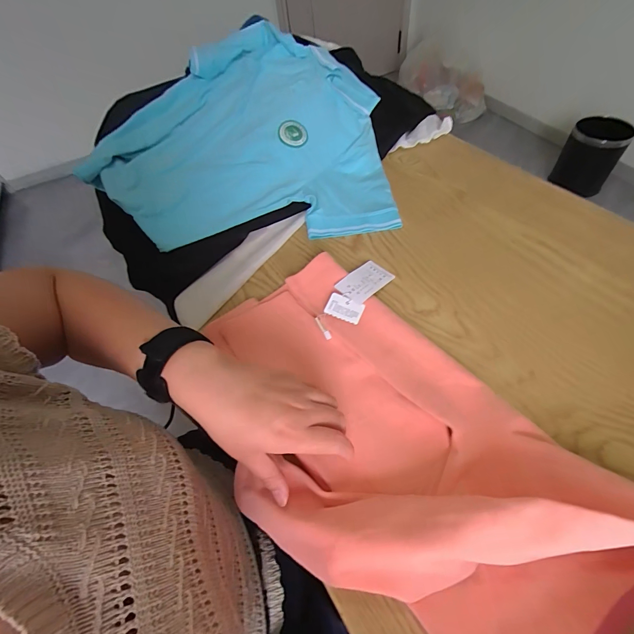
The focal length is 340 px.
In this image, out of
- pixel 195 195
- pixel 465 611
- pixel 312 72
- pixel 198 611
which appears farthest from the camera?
pixel 312 72

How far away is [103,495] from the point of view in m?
0.194

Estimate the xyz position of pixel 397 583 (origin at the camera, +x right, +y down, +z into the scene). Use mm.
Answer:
(59, 196, 249)

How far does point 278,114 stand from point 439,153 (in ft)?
1.011

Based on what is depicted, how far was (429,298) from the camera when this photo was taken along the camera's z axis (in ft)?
1.446

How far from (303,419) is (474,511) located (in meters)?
0.144

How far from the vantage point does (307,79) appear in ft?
2.125

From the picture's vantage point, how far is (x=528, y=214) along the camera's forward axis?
501 mm

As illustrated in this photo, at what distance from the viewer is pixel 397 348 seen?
0.389 meters

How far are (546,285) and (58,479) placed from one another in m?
0.527

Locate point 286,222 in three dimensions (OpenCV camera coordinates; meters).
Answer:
(-0.049, -0.152, 0.544)

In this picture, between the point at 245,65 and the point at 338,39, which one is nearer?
the point at 245,65

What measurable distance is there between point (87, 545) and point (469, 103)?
2.839 meters

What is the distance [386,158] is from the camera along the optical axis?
645 mm

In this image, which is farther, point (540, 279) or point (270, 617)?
point (540, 279)

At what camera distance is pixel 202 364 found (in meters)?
0.273

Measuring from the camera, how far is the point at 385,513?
270 millimetres

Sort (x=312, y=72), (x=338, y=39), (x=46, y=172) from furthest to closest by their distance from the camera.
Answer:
(x=46, y=172) → (x=338, y=39) → (x=312, y=72)

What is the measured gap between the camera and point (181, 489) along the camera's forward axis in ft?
0.779

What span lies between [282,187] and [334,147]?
133 millimetres

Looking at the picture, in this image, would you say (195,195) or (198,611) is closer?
(198,611)

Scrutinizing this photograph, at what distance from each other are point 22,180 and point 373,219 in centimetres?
240.7

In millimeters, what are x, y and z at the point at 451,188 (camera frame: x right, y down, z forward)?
(229, -220, 578)
